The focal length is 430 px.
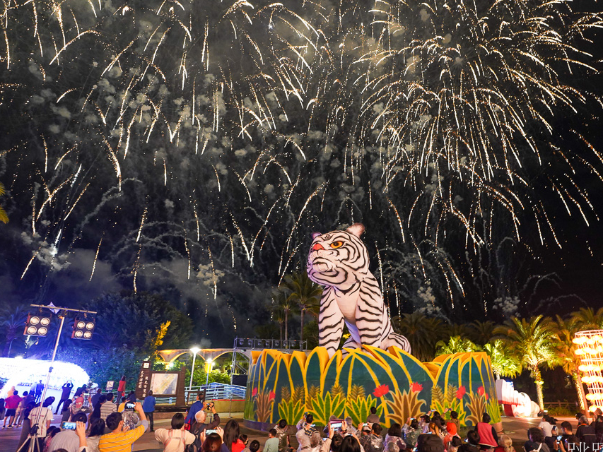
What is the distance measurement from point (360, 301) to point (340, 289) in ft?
2.83

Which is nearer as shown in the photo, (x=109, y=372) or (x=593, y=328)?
(x=593, y=328)

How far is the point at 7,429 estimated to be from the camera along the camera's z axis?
15.3 meters

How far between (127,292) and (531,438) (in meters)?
42.5

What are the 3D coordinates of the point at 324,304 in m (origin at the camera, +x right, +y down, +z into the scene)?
(0.91, 3.00, 16.17)

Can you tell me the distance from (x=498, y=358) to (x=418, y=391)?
80.0 feet

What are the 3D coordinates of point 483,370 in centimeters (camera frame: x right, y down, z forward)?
(735, 586, 1687)

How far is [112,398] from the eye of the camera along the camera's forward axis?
12222mm

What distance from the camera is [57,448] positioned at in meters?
5.55

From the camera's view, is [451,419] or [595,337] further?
[595,337]

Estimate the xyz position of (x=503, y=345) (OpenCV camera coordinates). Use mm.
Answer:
(17196, 10215, 35378)

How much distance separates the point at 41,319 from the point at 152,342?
3040 cm

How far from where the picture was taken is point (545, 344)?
32.3 m

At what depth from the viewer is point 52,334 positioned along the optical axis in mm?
41140

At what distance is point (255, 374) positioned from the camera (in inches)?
703

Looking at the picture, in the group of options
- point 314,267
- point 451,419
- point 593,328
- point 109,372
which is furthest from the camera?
point 109,372

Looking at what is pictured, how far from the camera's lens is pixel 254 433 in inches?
623

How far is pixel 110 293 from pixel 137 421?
3704cm

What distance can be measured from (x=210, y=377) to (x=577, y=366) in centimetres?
3007

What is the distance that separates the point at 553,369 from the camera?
33.7 m

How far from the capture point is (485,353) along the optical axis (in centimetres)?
1747

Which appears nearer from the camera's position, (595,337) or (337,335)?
(337,335)

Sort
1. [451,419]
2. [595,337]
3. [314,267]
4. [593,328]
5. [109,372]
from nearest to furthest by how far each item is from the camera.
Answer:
[451,419] < [314,267] < [595,337] < [593,328] < [109,372]
